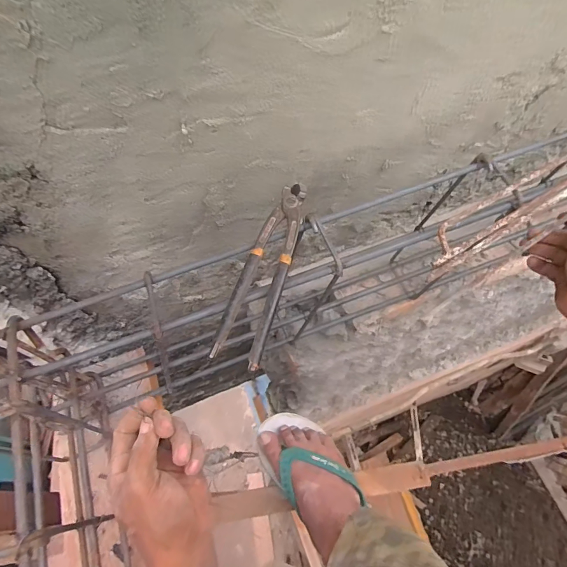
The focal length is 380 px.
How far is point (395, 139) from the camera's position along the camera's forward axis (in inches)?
20.60

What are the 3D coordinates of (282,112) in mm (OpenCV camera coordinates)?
(-2, -183, 408)

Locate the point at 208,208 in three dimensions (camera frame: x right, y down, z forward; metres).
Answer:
(-0.099, -0.098, 0.493)

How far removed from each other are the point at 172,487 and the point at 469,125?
0.57 meters

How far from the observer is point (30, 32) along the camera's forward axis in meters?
0.26

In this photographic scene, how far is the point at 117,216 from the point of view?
1.446ft

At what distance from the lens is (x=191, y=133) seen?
15.12 inches

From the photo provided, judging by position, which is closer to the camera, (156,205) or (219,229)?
(156,205)

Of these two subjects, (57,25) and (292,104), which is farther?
(292,104)

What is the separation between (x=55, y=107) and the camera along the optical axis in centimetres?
30.9

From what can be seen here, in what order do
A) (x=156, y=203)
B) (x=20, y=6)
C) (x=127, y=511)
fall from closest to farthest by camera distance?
1. (x=20, y=6)
2. (x=127, y=511)
3. (x=156, y=203)

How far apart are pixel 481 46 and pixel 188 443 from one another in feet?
1.71

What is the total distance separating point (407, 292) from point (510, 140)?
0.29 m

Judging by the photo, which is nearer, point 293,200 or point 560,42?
point 293,200

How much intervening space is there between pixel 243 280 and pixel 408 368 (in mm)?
1012

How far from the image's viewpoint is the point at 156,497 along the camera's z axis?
0.957 feet

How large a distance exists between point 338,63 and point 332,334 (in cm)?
39.7

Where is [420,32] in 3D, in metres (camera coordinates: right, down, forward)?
(0.138, -0.254, 0.394)

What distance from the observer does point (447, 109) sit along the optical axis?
508 millimetres

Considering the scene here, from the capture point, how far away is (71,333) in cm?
57.3

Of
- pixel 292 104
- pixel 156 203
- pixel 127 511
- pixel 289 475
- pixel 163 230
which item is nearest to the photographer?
pixel 127 511

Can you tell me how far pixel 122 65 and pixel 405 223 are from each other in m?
0.54

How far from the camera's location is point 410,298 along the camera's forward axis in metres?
0.64
